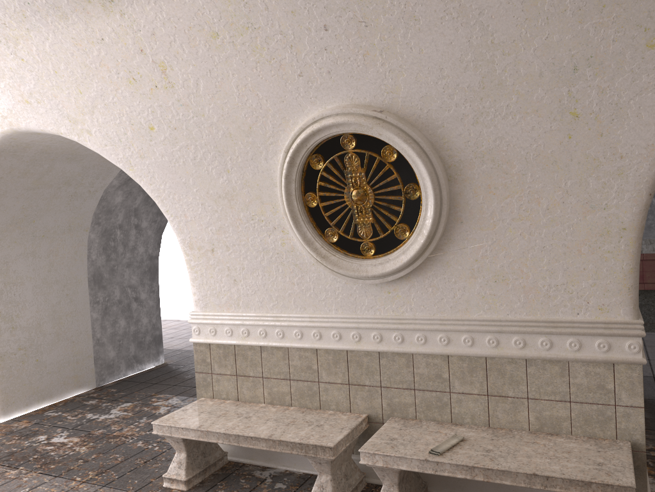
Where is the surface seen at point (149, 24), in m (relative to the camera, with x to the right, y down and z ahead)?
(-1.14, -1.43, 3.65)

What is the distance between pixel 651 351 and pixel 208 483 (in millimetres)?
5896

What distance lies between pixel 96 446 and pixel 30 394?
1.72 metres

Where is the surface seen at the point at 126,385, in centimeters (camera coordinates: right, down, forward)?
(-255, 177, 720)

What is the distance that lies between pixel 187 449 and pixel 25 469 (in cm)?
158

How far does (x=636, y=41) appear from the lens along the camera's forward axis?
9.37 feet

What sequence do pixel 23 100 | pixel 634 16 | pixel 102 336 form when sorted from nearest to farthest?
pixel 634 16 → pixel 23 100 → pixel 102 336

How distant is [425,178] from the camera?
3.58 meters

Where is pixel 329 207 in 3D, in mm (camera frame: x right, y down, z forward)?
(12, -295, 4330)

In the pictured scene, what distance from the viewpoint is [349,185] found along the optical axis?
3.86 m

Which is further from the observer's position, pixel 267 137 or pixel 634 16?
pixel 267 137

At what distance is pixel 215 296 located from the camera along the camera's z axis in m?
4.65

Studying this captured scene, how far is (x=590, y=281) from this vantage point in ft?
11.2

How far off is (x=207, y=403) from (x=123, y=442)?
122 cm

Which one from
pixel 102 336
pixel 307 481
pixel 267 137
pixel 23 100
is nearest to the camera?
pixel 267 137

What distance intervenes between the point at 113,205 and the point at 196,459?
13.0 feet

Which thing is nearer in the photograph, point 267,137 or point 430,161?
point 430,161

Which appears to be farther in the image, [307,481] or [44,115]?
[44,115]

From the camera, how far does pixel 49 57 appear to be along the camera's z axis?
4.12 m

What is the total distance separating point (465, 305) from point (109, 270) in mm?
5264

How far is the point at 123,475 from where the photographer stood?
4.53 meters

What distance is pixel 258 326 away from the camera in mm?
4492

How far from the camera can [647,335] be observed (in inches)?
322
